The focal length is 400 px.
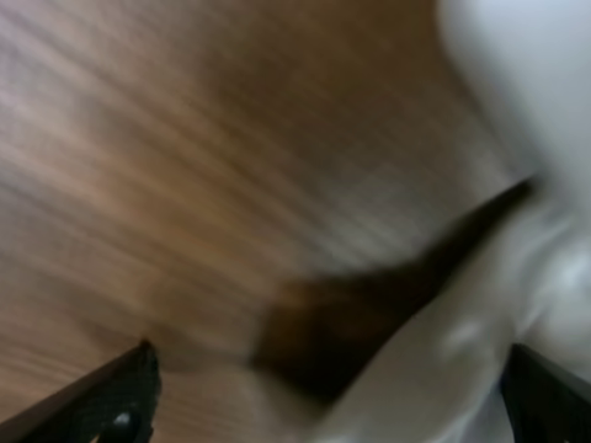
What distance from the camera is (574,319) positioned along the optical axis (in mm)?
90

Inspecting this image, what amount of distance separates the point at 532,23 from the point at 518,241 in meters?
0.042

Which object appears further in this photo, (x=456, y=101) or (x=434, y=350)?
(x=434, y=350)

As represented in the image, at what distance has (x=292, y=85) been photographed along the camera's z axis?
61mm

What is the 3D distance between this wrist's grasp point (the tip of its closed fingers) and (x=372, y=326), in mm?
14

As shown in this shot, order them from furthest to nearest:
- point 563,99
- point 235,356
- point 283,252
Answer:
1. point 235,356
2. point 283,252
3. point 563,99

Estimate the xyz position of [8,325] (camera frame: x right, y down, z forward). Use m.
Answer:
(-0.063, 0.023, 0.093)

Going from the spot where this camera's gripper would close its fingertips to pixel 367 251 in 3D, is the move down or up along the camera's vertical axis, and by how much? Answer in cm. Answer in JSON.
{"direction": "up", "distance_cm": 2.8}

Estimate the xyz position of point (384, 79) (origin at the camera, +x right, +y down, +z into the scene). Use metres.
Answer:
(0.014, -0.022, 0.060)

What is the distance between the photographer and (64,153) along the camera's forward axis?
0.068 m

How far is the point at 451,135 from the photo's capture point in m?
0.066

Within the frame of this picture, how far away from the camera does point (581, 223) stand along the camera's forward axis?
0.075m

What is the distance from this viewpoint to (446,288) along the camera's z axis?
0.088m

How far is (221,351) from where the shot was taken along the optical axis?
10.1 cm

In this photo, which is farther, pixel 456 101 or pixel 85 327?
pixel 85 327

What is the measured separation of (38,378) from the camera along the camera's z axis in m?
0.106

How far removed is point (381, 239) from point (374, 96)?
0.030m

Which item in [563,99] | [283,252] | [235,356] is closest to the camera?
[563,99]

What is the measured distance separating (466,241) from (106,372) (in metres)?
0.076

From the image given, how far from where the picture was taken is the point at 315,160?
0.069 metres

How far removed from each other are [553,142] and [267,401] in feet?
0.324

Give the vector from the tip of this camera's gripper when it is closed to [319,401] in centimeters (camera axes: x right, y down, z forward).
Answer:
(-0.1, 1.9, 2.2)

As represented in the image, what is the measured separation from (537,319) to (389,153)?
0.058 meters

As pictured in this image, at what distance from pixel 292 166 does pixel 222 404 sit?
8.0 cm

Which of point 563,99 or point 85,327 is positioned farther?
point 85,327

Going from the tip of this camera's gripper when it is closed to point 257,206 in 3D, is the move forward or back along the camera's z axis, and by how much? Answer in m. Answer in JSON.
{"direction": "back", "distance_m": 0.020}

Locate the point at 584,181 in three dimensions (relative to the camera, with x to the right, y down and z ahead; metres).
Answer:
(0.054, -0.008, 0.070)
